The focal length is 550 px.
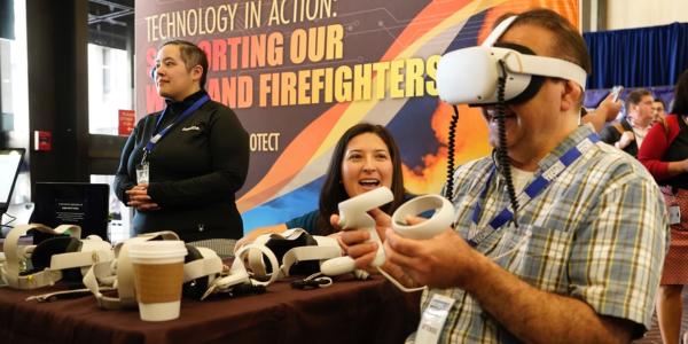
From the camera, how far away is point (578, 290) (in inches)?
42.1

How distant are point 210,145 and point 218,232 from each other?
1.29ft

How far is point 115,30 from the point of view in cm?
1038

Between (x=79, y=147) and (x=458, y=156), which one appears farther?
(x=79, y=147)

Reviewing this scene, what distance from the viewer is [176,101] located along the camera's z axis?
8.68 ft

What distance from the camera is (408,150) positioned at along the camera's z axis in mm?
3980

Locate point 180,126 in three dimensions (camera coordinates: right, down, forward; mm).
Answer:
(-748, -207, 2533)

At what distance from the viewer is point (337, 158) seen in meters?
2.49

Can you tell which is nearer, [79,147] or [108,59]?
[79,147]

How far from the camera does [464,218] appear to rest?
1417 mm

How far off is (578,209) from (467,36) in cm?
282

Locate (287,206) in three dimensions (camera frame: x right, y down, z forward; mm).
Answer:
(-465, 286, 4531)

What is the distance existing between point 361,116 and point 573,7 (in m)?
1.62

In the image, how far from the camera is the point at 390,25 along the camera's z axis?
4.06 m

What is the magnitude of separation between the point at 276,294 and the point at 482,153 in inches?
102

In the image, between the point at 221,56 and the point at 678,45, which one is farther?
the point at 678,45

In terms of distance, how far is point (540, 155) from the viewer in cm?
129

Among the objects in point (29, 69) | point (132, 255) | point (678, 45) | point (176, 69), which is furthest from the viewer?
point (678, 45)

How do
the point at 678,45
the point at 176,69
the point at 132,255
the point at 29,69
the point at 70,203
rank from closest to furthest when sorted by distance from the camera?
the point at 132,255 → the point at 70,203 → the point at 176,69 → the point at 29,69 → the point at 678,45

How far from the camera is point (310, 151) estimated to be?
14.5ft

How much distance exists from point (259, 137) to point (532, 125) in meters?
3.65

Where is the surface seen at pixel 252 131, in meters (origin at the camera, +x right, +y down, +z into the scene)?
(-0.78, -0.35, 4.75)

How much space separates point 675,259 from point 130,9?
9275 mm
